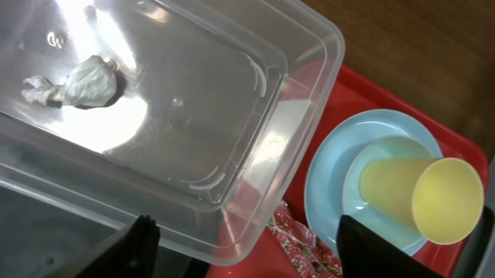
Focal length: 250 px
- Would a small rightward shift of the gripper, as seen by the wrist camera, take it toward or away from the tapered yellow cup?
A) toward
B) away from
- A
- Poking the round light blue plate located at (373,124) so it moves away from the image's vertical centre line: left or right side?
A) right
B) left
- B
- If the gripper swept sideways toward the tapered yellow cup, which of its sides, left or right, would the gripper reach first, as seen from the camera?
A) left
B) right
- A
